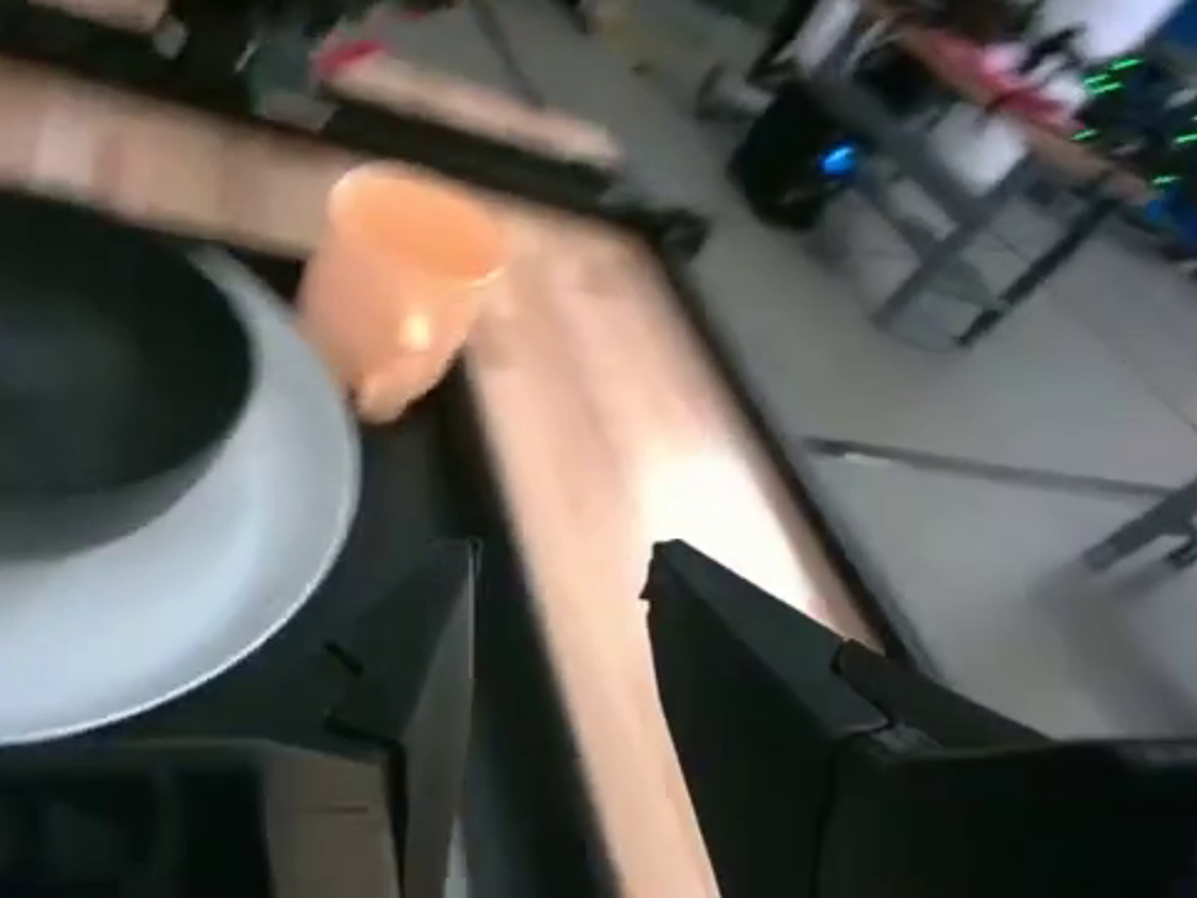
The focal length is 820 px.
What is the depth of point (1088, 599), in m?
2.33
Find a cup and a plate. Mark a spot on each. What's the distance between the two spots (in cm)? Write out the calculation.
Cup: pixel (402, 275), depth ≈ 35.5 cm
Plate: pixel (83, 622), depth ≈ 27.2 cm
Difference in the image plane ≈ 16.5 cm
Depth difference = 35.5 - 27.2 = 8.3 cm
Distance = √(difference in the image plane² + depth difference²) = √(16.5² + 8.3²) = 18.5 cm
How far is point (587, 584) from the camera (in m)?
0.40
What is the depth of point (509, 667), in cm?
34.1
